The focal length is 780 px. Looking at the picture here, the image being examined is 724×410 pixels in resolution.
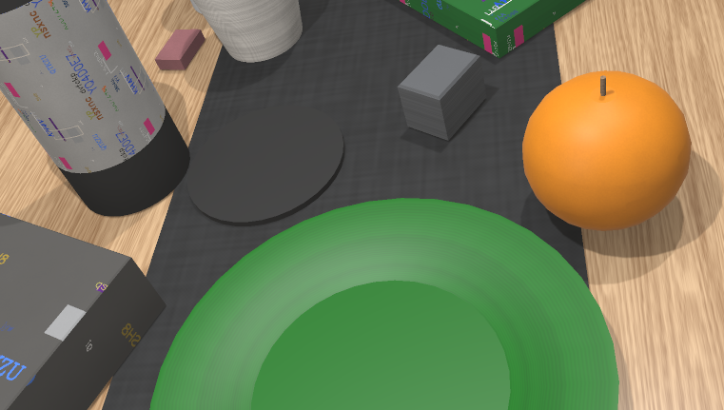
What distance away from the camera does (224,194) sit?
1.570ft

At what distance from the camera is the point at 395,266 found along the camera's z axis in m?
0.406

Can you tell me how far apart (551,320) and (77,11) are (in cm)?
28.6

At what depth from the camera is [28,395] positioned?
0.364m

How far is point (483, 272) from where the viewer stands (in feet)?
1.265

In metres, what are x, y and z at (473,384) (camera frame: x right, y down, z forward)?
(0.051, 0.082, 0.353)

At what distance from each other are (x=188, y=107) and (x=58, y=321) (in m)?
0.216

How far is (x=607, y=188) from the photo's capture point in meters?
0.351

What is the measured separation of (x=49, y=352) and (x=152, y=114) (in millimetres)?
161

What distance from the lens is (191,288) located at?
438 mm

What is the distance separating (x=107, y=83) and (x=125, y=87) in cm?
1.2

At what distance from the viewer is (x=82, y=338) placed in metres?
0.385

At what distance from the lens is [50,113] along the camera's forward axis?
0.432m

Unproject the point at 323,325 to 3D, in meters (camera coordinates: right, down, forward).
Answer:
(-0.019, 0.061, 0.394)

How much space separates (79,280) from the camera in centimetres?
39.9

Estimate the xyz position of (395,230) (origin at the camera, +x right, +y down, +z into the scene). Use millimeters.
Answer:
(18, 14, 415)

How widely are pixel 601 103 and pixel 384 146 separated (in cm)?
15.7
